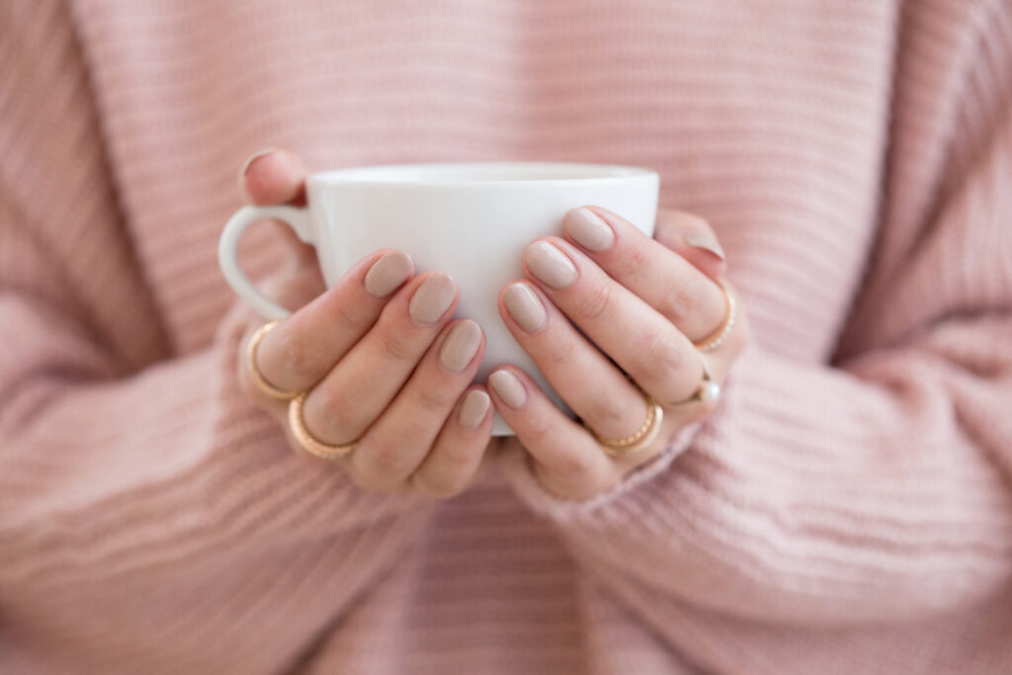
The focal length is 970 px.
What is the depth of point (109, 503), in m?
0.367
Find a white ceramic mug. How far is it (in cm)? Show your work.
Location: (449, 228)
Edge pixels: (220, 244), (655, 213)
Apparent span = √((655 − 220)² + (244 − 213)²) = 436 px
Real span ≈ 11.7 cm
Distance from the camera = focal length × real span ÷ apparent span = 970 × 11.7 ÷ 436 = 26.0 cm
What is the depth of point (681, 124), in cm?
40.8
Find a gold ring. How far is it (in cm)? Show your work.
Location: (256, 371)
Edge pixels: (257, 329), (273, 397)
Apparent span = √((273 − 257)² + (397 − 329)²) = 70 px
Real span ≈ 2.2 cm
Distance from the camera = focal length × real span ÷ apparent span = 970 × 2.2 ÷ 70 = 30.5 cm
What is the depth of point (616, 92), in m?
0.414
